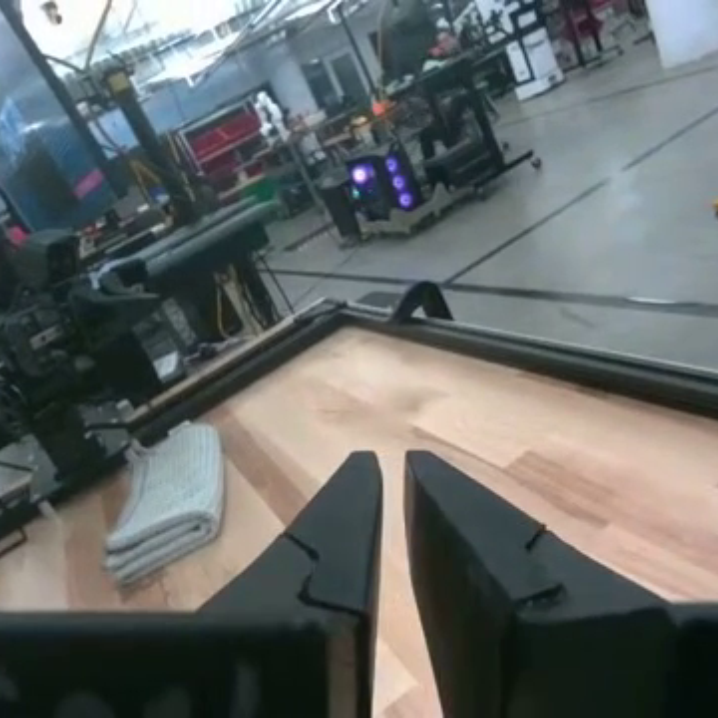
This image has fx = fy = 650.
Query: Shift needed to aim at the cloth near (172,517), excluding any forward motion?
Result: Translate 13.3 cm left and 23.8 cm down.
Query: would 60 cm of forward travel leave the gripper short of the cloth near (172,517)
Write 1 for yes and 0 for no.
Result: 0
